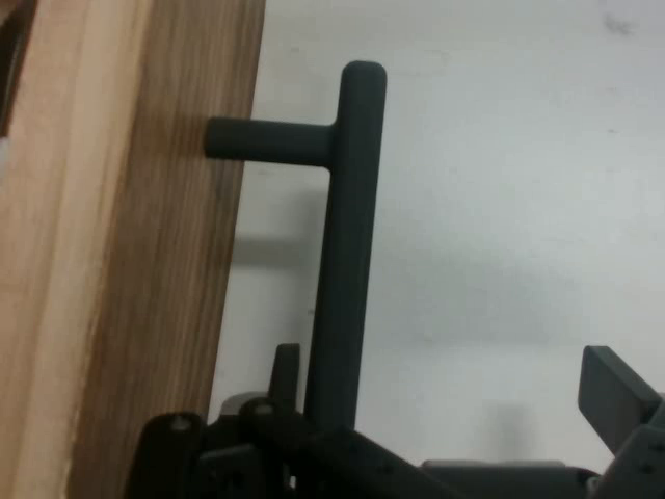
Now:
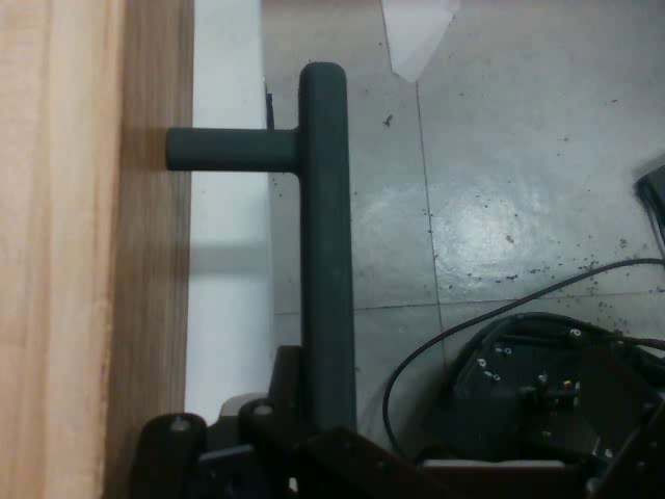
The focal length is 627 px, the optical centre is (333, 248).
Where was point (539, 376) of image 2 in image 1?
out of view
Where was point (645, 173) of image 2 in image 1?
out of view
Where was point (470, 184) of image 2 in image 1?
out of view
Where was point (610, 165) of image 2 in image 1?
out of view
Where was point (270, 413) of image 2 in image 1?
on the gripper
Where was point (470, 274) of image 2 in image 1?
out of view
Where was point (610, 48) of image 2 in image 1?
out of view
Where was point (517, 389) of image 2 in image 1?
out of view
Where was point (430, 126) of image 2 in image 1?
out of view
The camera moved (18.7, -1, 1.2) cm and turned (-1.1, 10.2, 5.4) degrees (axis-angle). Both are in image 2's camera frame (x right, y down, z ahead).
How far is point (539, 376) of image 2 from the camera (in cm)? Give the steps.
In image 1: out of view, so can't triangulate
Estimated depth: about 70.1 cm
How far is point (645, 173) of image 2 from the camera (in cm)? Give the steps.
In image 1: out of view, so can't triangulate
Estimated depth: about 92.8 cm
